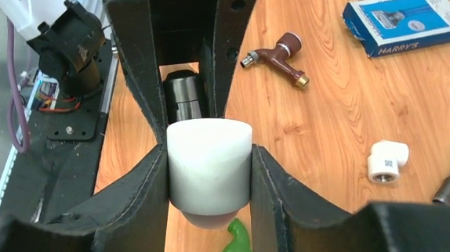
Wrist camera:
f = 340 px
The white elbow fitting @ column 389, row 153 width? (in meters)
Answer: 0.048
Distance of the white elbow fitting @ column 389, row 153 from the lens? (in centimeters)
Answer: 45.1
